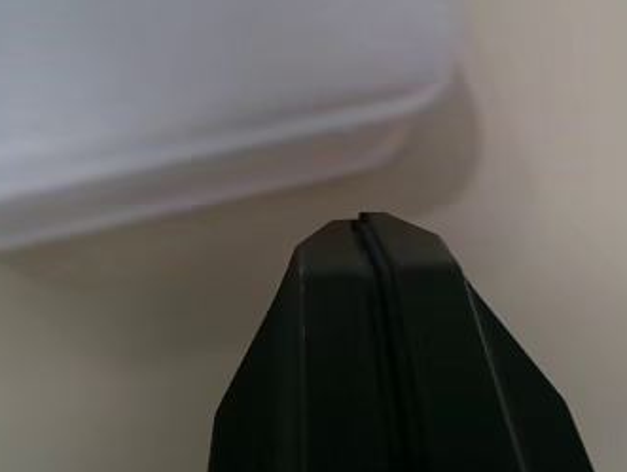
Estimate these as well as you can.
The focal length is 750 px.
Q: Of point x=557, y=436 and point x=131, y=116, which has the smaller depth?
A: Point x=557, y=436
Q: what is distance of point x=406, y=376 to the camera
A: 63 millimeters
Q: what is distance between point x=504, y=391 and point x=406, y=376
A: 9 millimeters
Q: what depth is point x=341, y=222 at
A: 89 millimeters
Q: What distance separates point x=326, y=353 from the camera?
A: 65 millimeters
Q: From this vantage point, how far off is point x=504, y=391?
A: 64 millimeters
